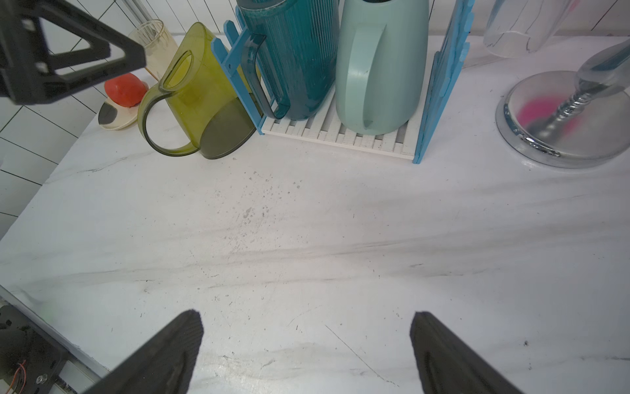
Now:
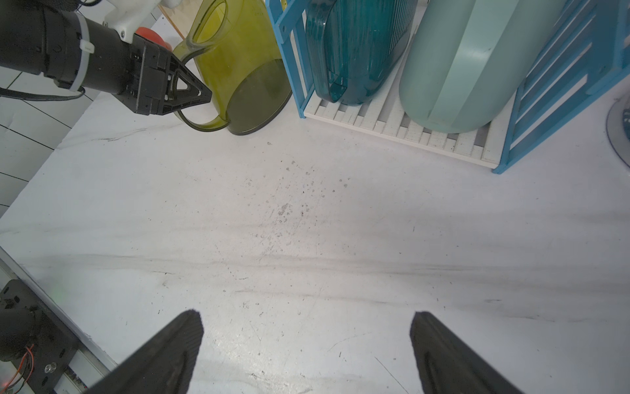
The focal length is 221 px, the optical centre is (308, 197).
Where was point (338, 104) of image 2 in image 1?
[288, 121]
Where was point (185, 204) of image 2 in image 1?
[162, 218]
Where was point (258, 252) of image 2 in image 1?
[226, 252]
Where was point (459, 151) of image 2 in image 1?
[384, 148]
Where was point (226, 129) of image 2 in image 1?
[198, 153]
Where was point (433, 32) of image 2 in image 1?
[339, 60]
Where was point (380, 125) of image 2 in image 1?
[323, 134]
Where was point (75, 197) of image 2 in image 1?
[63, 225]
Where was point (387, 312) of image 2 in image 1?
[334, 286]
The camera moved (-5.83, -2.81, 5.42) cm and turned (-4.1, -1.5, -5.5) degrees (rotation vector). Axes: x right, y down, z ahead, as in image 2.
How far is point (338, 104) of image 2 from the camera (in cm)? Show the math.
Match in image 1: (288, 121)
Lens distortion: small, but non-square pixels can throw off triangulation
Depth by eye ≈ 35.3 cm
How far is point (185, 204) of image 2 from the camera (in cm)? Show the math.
Match in image 1: (162, 218)
Lens distortion: small
Without the rotation = (162, 218) rotated by (4.1, 1.5, 5.5) degrees = (170, 188)
Disparity in y = 188 − 204 = -16 px
Pixels from centre = 188 − 197 = -9 px
Depth = (focal length × move down − pixels from centre × move ahead) ÷ disparity = (221 × (-2.81) − (-9) × 5.42) ÷ (-16) = (-621.01 − (-48.78)) ÷ (-16) = -572.23 ÷ (-16) = 35.8 cm
